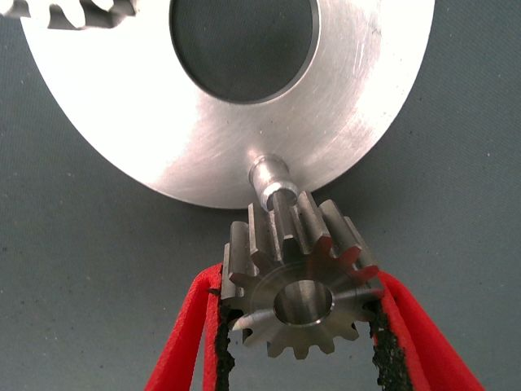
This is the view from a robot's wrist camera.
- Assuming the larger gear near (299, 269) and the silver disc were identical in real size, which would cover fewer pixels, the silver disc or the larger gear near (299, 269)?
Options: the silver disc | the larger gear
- the silver disc
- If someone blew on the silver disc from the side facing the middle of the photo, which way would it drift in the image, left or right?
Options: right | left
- left
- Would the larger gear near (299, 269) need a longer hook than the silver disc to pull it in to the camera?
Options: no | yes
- no
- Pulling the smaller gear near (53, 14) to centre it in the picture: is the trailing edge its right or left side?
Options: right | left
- left
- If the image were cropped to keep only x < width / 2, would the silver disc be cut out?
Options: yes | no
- no
